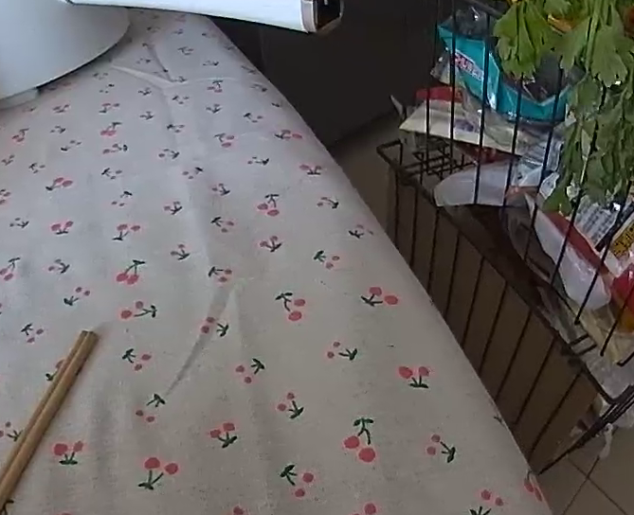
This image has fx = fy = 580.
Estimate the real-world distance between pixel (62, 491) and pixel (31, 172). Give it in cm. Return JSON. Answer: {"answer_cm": 24.1}
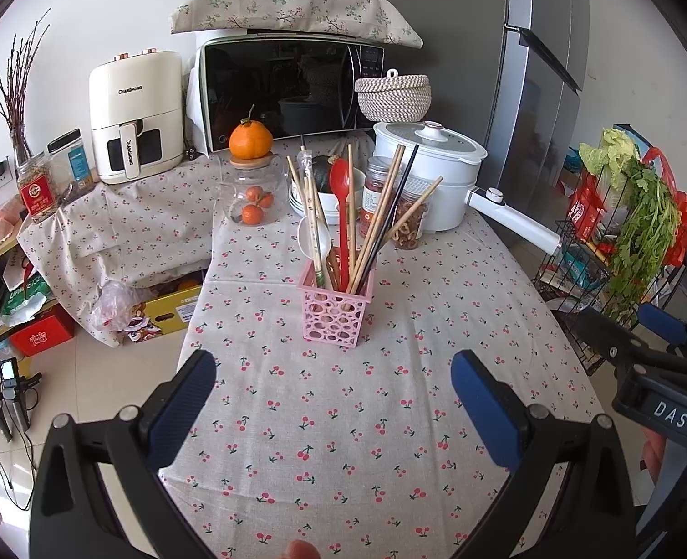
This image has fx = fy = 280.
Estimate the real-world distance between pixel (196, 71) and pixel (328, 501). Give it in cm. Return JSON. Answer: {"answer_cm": 72.6}
